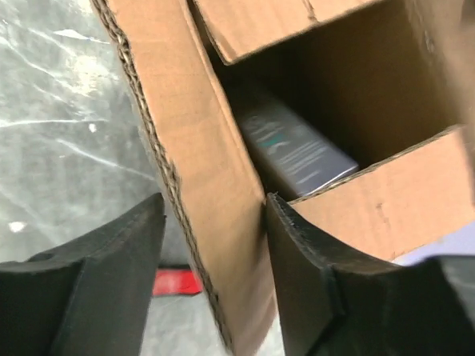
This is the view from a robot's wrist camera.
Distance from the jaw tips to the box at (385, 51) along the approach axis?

About 8.0 cm, forward only.

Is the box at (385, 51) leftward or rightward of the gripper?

Right!

